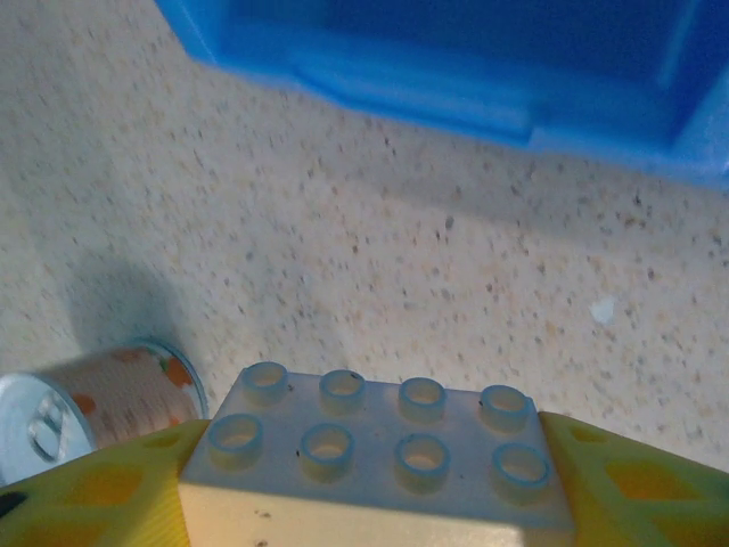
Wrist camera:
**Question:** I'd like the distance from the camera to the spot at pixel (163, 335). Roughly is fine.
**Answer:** 0.24 m

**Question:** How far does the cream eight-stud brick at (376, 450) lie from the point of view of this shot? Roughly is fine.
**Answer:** 0.08 m

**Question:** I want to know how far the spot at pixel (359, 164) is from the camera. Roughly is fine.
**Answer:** 0.18 m

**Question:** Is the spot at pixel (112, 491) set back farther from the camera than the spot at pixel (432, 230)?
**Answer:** no

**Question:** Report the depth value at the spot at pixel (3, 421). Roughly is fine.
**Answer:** 0.20 m

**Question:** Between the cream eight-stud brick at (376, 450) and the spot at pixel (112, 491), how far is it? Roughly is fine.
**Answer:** 0.04 m

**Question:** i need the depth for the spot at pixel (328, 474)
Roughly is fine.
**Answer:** 0.07 m

